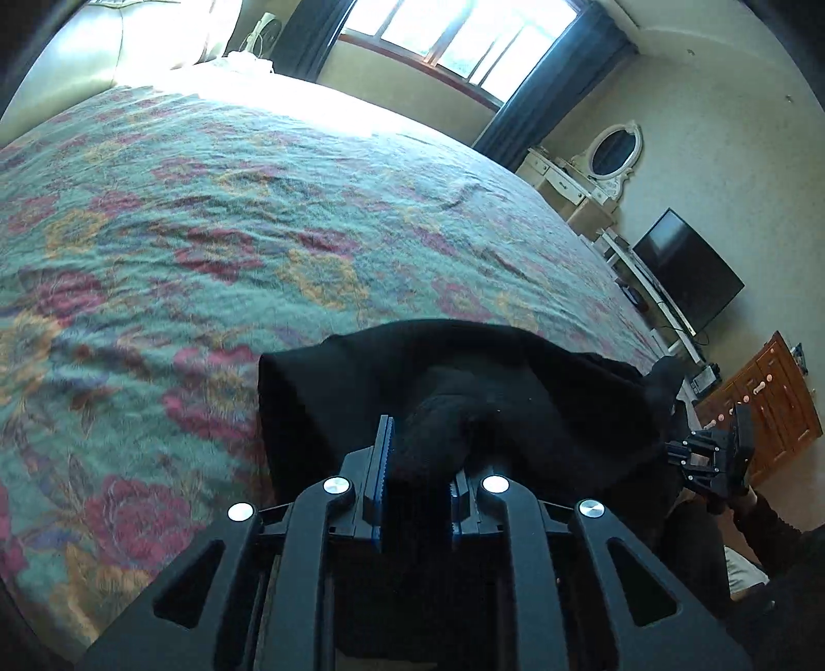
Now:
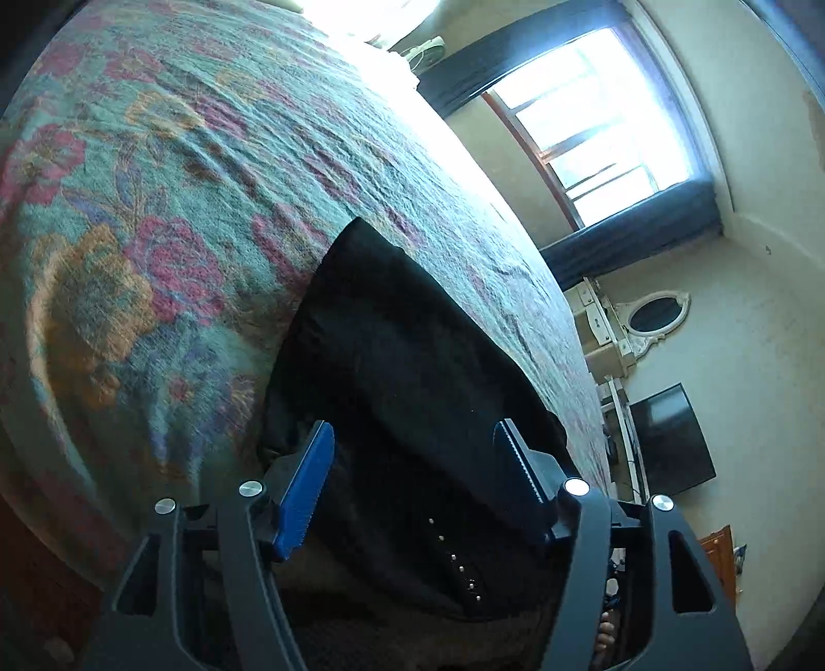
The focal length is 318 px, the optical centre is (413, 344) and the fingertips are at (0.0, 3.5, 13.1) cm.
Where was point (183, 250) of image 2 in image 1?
[135, 509]
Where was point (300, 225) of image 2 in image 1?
[213, 361]
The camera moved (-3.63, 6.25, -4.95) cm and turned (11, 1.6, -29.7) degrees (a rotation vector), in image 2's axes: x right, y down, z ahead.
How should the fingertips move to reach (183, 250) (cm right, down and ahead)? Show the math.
Same point in image 1: (135, 509)
Lens distortion: too large to triangulate
Estimated depth ≈ 12.1 cm
Right of the camera ≈ -11.3 cm
Down from the camera ≈ -4.6 cm
From the fingertips = (right, down, depth) − fingertips = (-11.3, -4.6, 12.1) − (0.0, 3.5, 13.1) = (-11.3, -8.1, -1.0) cm
Would the fingertips close on that exact spot? no
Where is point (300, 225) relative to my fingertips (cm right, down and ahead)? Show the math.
Same point in image 1: (213, 361)
Lens distortion: too large to triangulate
Estimated depth ≈ 20.2 cm
Right of the camera ≈ -7.9 cm
Down from the camera ≈ -8.3 cm
From the fingertips = (right, down, depth) − fingertips = (-7.9, -8.3, 20.2) − (0.0, 3.5, 13.1) = (-7.9, -11.8, 7.1) cm
Would the fingertips close on that exact spot? no
